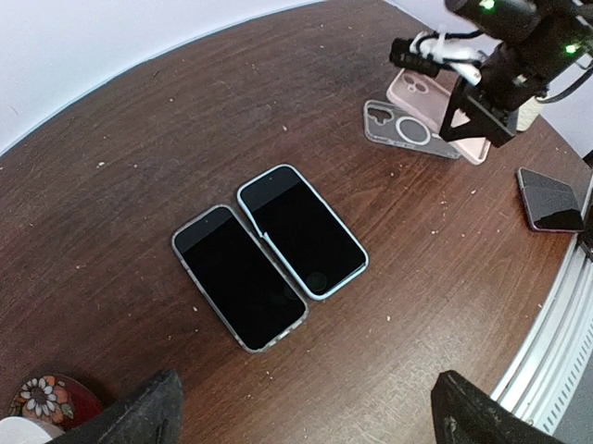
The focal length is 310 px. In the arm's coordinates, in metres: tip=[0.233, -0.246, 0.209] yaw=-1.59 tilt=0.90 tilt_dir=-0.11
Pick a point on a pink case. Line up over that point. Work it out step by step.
Pink case: at (412, 92)
Going straight down, the gripper lands at: (283, 382)
Error right in the image ≈ 0.150 m
Error up in the image ≈ 0.327 m
Image right, in the arm's axes = (cos(yaw), sin(yaw)) = (cos(-1.59), sin(-1.59)) = (-0.019, -1.000)
Image up, in the arm's axes = (-sin(yaw), cos(yaw)) = (1.000, -0.019)
Move = error right × image right + error up × image up = 0.150 × (-0.019, -1.000) + 0.327 × (1.000, -0.019) = (0.324, -0.156) m
Target = tip + move = (0.233, -0.246) + (0.324, -0.156) = (0.557, -0.402) m
Distance to move = √(0.324² + (-0.156)²) = 0.360 m
Lined up already (within 0.02 m)? 0.360 ≥ 0.02, so no
